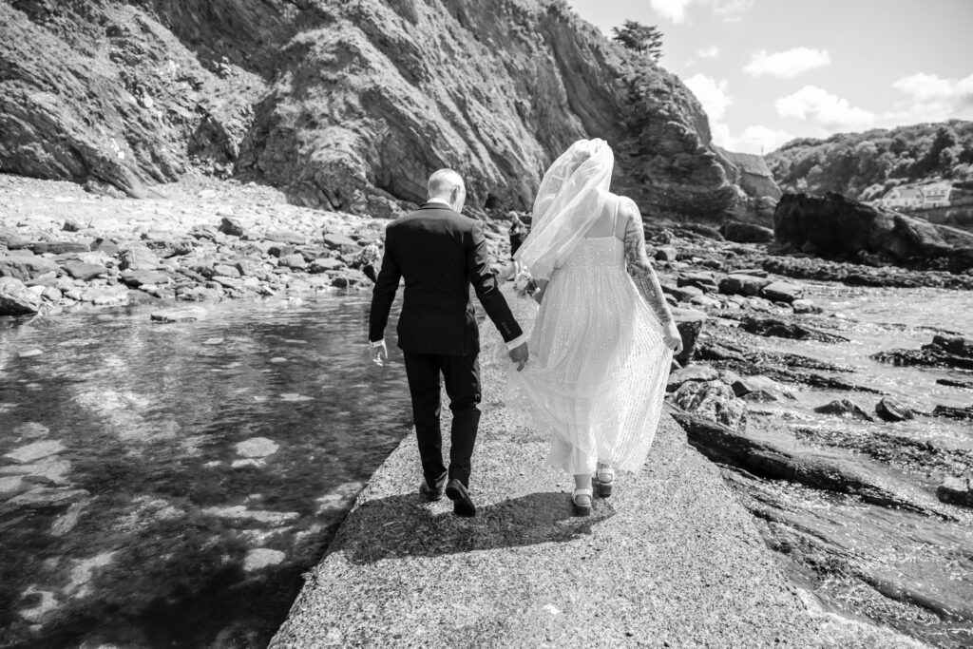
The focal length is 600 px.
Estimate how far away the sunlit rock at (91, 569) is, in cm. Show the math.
Endpoints: (107, 551), (69, 597)
Actual span ≈ 32.5 cm
Apparent span = √((107 − 69)² + (597 − 551)²) = 60 px
Distance = focal length × actual span / apparent span = 600 × 32.5 / 60 = 325.0 cm
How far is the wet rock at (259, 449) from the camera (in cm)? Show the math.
Endpoints: (234, 447), (279, 447)
Actual span ≈ 39.2 cm
Apparent span = 279 − 234 = 45 px
Distance = focal length × actual span / apparent span = 600 × 39.2 / 45 = 522.7 cm
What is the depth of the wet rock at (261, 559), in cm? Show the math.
Endpoints: (242, 564), (285, 554)
Actual span ≈ 25.6 cm
Apparent span = √((285 − 242)² + (564 − 554)²) = 44 px
Distance = focal length × actual span / apparent span = 600 × 25.6 / 44 = 349.1 cm
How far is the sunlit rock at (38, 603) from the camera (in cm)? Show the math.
Endpoints: (19, 605), (59, 605)
Actual span ≈ 20.0 cm
Apparent span = 59 − 19 = 40 px
Distance = focal length × actual span / apparent span = 600 × 20.0 / 40 = 300.0 cm
